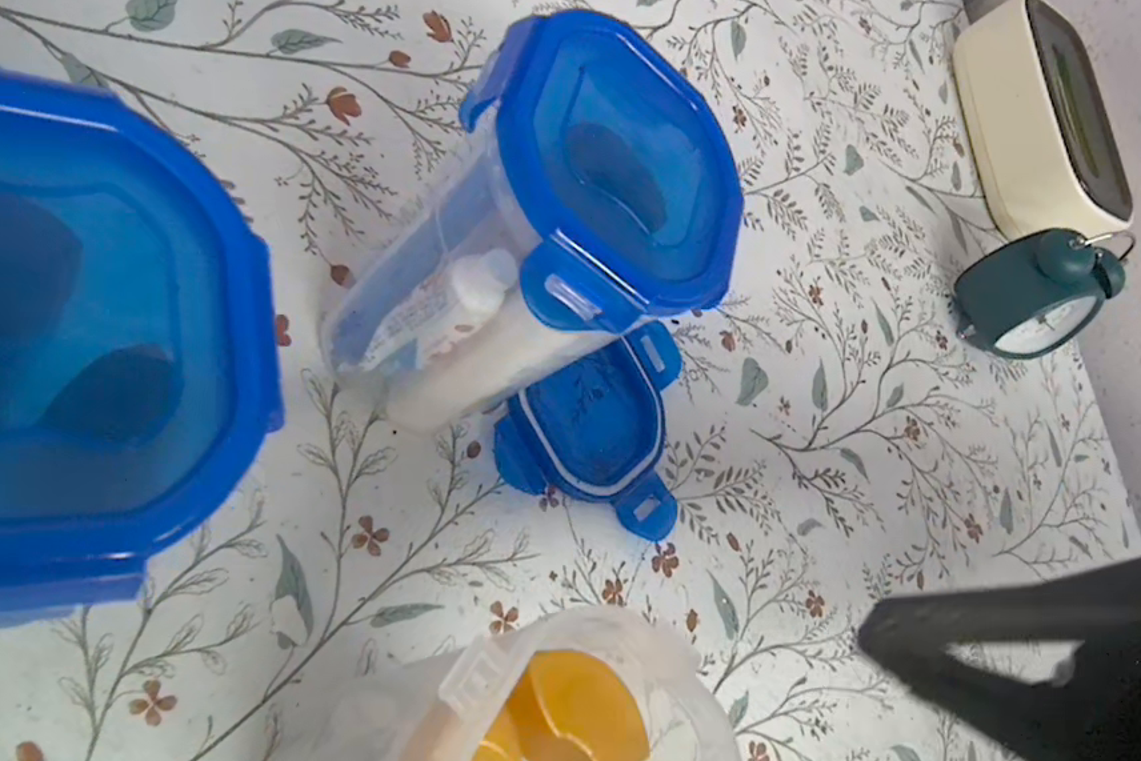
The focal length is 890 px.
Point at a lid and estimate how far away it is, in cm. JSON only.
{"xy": [619, 163], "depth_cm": 24.8}
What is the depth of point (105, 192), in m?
0.164
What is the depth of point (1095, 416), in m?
0.680
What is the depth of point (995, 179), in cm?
70.2
